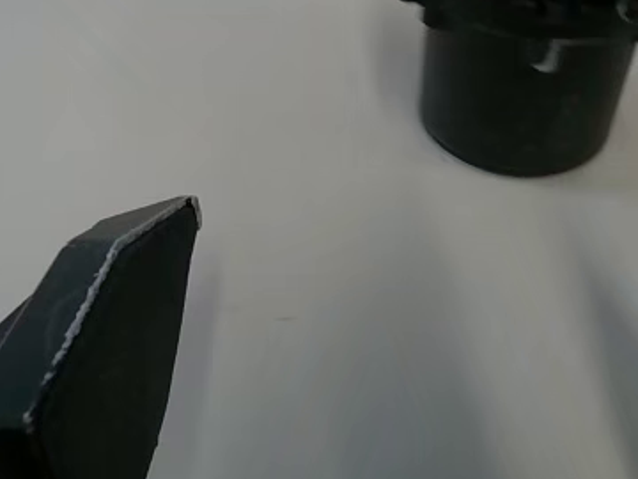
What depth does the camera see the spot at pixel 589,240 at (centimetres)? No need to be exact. 14 cm.
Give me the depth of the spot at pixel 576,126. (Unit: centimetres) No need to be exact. 15 cm.
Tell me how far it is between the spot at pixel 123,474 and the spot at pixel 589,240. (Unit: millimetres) 104 mm.
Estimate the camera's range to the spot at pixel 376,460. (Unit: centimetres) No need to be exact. 11 cm.
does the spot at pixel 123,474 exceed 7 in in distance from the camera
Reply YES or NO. NO.
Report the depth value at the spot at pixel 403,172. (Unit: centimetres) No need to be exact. 16 cm.
